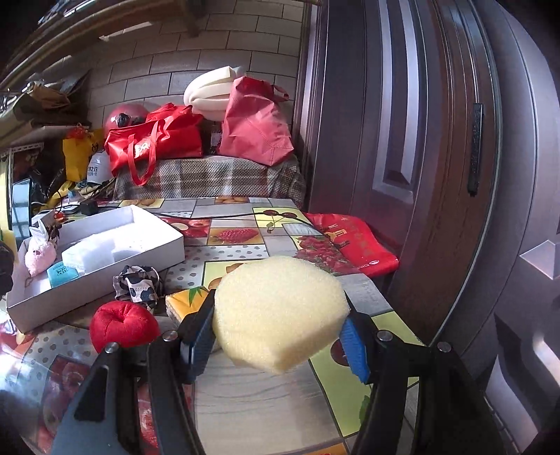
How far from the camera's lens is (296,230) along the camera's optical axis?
1.491 feet

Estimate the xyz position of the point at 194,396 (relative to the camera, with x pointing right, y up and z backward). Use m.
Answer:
(-0.064, -0.123, -0.126)

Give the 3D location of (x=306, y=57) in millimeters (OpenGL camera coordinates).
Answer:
(127, 773, -685)

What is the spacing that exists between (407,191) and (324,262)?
14.50 inches

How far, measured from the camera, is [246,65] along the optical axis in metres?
0.826

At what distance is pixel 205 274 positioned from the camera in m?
0.287

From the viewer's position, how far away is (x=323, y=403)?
5.10 inches

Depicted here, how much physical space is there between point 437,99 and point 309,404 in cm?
60.9

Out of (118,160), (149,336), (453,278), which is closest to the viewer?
(149,336)

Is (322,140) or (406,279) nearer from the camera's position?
(406,279)

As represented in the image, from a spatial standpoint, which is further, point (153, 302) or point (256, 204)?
point (256, 204)

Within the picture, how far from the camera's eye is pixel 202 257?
32.7 cm

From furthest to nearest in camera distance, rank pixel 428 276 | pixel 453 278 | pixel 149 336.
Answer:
1. pixel 428 276
2. pixel 453 278
3. pixel 149 336

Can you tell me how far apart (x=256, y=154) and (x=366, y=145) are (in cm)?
39.5

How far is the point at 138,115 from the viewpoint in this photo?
2.211 ft

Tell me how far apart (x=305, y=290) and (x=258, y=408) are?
11.1cm

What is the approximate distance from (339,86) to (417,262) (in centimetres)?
65.8

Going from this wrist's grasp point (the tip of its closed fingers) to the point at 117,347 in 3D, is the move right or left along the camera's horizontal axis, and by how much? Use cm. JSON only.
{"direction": "left", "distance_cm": 6.4}

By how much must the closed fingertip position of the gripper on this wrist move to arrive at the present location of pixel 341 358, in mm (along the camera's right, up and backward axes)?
(59, -76, -43)

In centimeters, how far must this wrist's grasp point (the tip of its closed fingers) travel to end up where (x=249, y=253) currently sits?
22.7

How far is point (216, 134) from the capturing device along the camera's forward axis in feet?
2.657

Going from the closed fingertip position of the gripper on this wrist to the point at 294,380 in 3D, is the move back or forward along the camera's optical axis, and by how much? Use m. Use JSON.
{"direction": "forward", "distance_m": 0.021}

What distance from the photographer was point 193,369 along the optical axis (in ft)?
0.204

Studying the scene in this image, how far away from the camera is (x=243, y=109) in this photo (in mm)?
640

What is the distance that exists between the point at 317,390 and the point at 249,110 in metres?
0.767

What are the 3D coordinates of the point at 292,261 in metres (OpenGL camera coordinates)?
(0.008, -0.013, -0.113)

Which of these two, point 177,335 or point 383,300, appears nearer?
point 177,335
